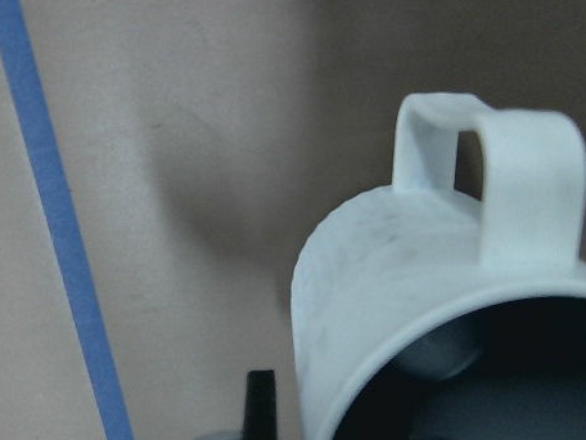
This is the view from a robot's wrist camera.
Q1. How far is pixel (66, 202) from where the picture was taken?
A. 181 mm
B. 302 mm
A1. A.

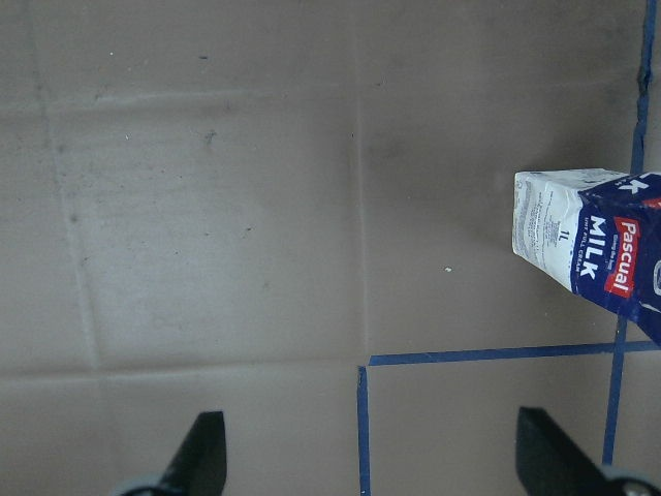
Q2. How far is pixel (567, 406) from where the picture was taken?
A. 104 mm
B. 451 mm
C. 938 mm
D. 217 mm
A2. B.

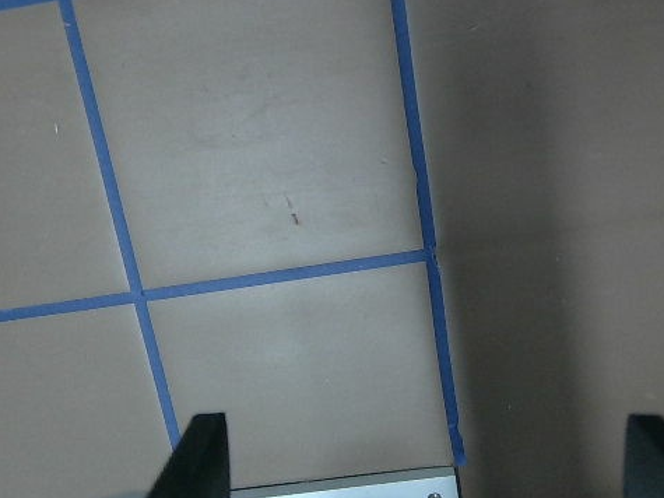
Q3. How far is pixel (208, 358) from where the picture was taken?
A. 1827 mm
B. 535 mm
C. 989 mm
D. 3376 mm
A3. B.

